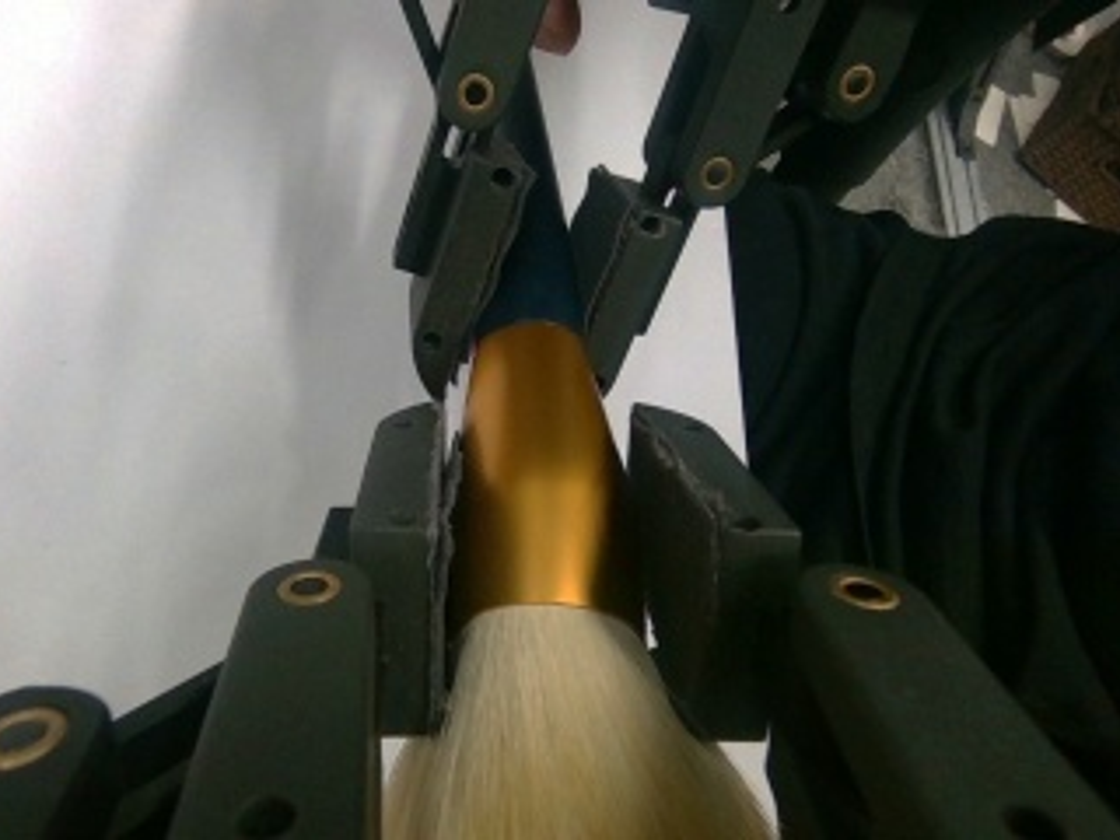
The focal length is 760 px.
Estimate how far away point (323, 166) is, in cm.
17.9
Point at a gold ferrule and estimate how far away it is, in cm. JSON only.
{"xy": [540, 551], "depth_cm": 7.5}
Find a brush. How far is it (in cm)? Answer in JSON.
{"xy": [561, 757], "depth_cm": 5.9}
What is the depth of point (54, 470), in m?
0.15
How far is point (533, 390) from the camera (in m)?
0.09
